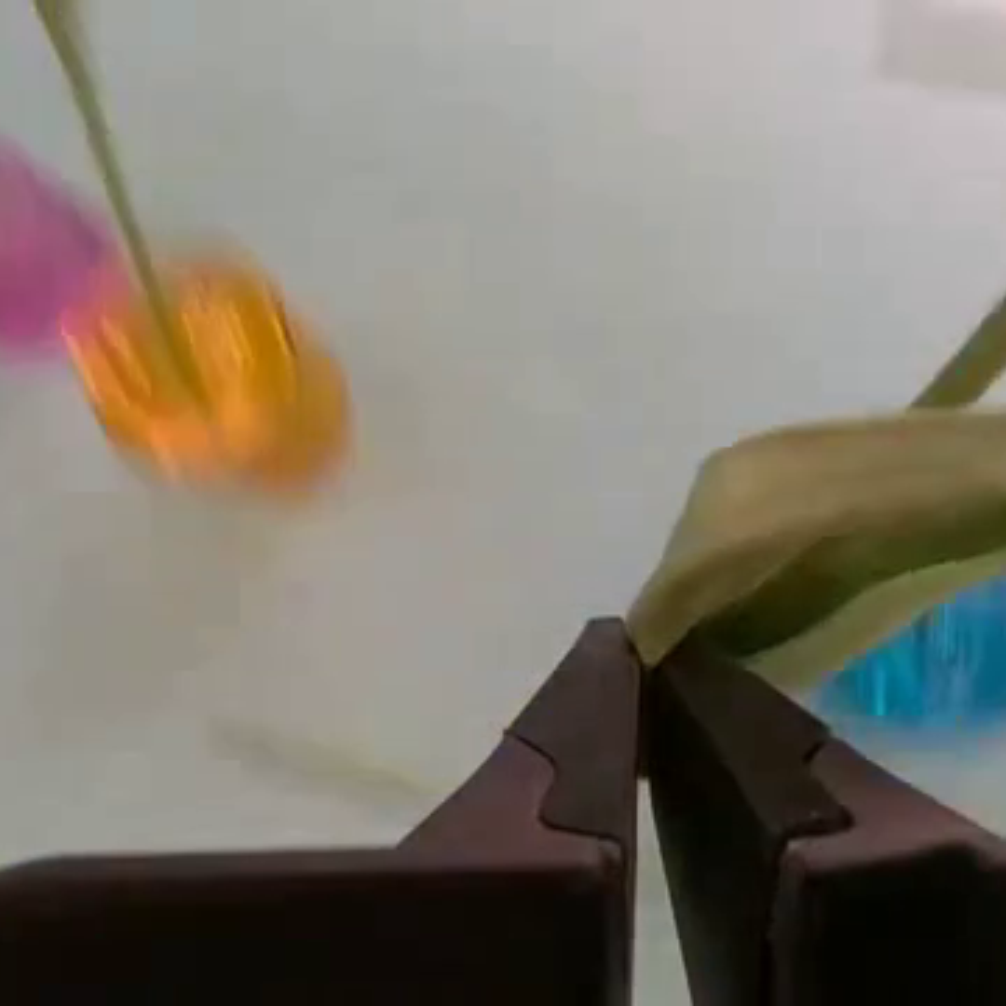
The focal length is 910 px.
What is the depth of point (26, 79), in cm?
40.2
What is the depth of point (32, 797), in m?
0.35
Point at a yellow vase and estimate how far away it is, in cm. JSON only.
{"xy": [233, 420], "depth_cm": 29.0}
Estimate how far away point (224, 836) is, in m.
0.35
